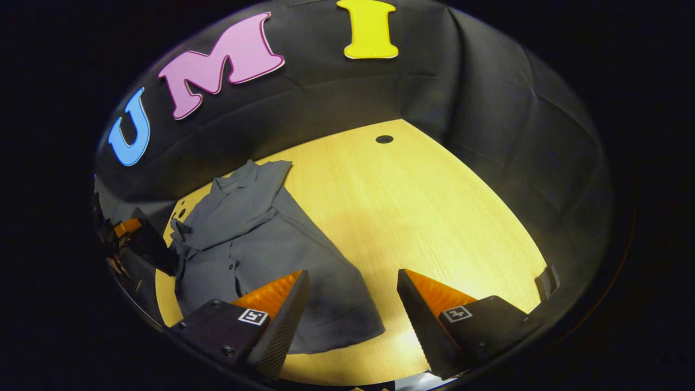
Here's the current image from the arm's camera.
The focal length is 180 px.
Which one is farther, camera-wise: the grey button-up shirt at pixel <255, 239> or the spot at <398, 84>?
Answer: the spot at <398, 84>
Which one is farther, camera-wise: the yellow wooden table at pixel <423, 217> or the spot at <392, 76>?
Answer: the spot at <392, 76>
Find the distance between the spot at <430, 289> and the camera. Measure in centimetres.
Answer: 10.0 cm
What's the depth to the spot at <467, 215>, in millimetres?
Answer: 279 mm
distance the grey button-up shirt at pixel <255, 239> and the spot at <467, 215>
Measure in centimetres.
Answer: 43.6 cm
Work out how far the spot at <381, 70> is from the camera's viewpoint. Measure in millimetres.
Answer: 384 mm
